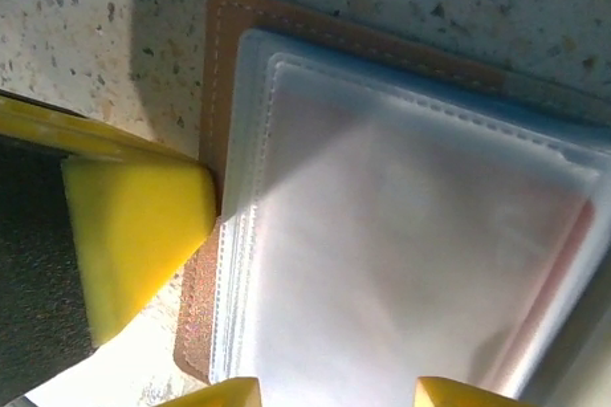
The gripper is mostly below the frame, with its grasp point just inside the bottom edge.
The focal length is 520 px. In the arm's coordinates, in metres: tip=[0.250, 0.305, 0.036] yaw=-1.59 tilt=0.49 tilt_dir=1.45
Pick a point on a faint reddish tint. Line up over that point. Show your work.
Faint reddish tint: pixel (559, 272)
Where the gripper would land: (362, 367)
Error right in the picture ≈ 0.031 m
Error up in the picture ≈ 0.031 m
Picture right, in the arm's axes = (cos(yaw), sin(yaw)) = (cos(-1.59), sin(-1.59)) = (-0.019, -1.000)
Picture up, in the arm's axes = (-sin(yaw), cos(yaw)) = (1.000, -0.019)
Move = error right * picture right + error up * picture up = 0.031 * (-0.019, -1.000) + 0.031 * (1.000, -0.019) = (0.030, -0.032) m
New position = tip + move = (0.250, 0.305) + (0.030, -0.032) = (0.280, 0.273) m
Length of the move = sqrt(0.030^2 + (-0.032)^2) = 0.044 m
Already lined up (within 0.02 m)? 0.044 >= 0.02, so no
